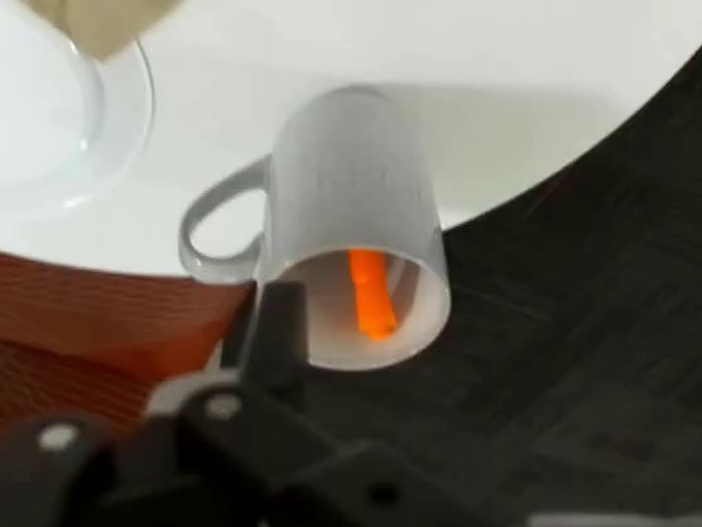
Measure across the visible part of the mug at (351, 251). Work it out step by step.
True size ≈ 12.3 cm
Edge pixels: (268, 157), (430, 342)
Apparent size = sqrt((430 - 268)^2 + (342 - 157)^2) = 246 px
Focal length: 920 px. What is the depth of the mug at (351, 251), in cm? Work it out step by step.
Depth = focal length * true size / apparent size = 920 * 12.3 / 246 = 46.0 cm
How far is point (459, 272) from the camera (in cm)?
165.6
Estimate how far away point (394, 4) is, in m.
0.449
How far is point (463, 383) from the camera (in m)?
1.881
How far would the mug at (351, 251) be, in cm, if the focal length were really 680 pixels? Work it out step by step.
Depth = focal length * true size / apparent size = 680 * 12.3 / 246 = 34.0 cm
